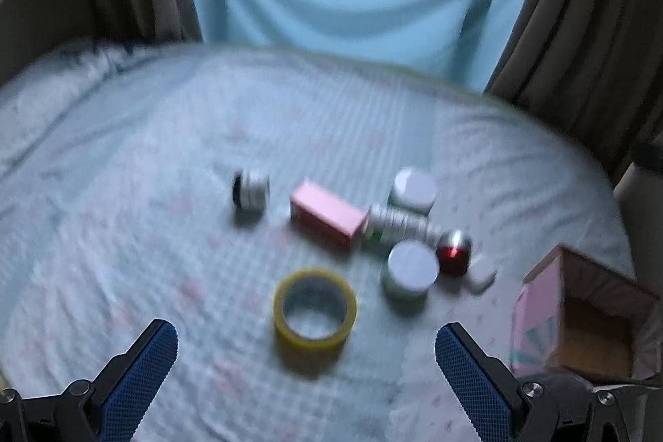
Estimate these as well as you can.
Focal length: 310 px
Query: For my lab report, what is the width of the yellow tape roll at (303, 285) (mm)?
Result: 89 mm
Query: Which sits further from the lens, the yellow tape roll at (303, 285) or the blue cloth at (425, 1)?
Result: The blue cloth
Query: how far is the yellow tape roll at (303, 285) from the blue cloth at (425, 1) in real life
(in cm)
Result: 92.7 cm
